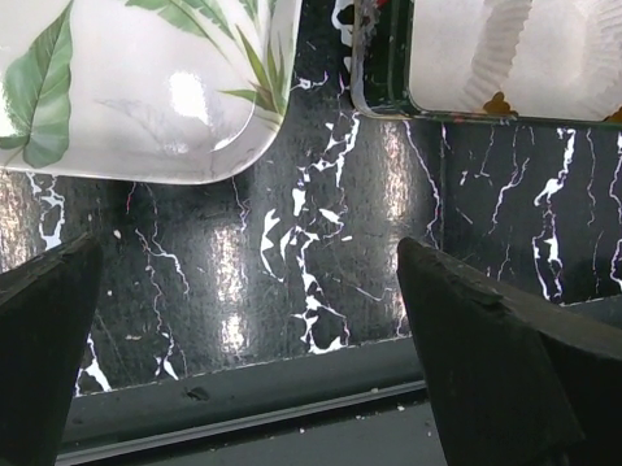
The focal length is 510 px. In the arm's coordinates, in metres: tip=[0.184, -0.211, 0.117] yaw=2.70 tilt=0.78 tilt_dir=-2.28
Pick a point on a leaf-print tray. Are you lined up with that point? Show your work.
Leaf-print tray: at (105, 30)
Where the gripper would land if lowered vertically: (200, 196)
Offset right in the image ≈ -0.043 m
Offset up in the image ≈ 0.078 m
Image right, in the arm's axes = (cos(yaw), sin(yaw)) = (cos(2.70), sin(2.70)) = (-0.904, 0.427)
Image up, in the arm's axes = (-sin(yaw), cos(yaw)) = (-0.427, -0.904)
Move = offset right × image right + offset up × image up = -0.043 × (-0.904, 0.427) + 0.078 × (-0.427, -0.904) = (0.006, -0.089) m
New position = tip + move = (0.184, -0.211) + (0.006, -0.089) = (0.190, -0.300) m
Distance to move = √(0.006² + (-0.089)²) = 0.089 m
Lined up (within 0.02 m)? 0.089 ≥ 0.02, so no
